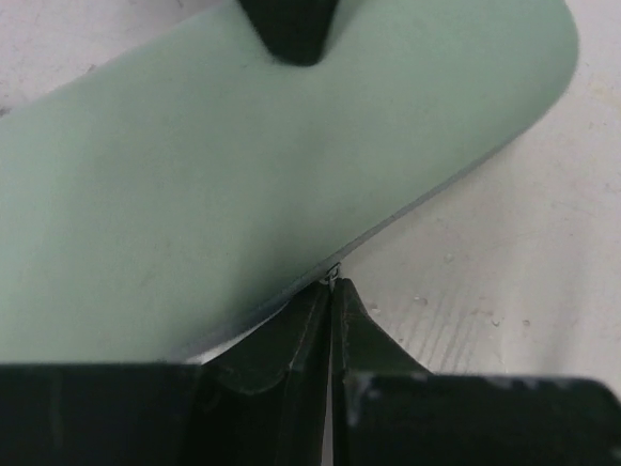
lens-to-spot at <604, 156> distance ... 16.4 centimeters
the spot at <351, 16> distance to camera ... 11.1 centimeters
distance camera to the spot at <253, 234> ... 10.5 centimeters
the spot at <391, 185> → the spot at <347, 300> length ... 3.1 centimeters
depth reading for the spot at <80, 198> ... 10.5 centimeters
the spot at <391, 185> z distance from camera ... 10.6 centimeters
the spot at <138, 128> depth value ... 10.8 centimeters
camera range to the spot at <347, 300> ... 11.6 centimeters
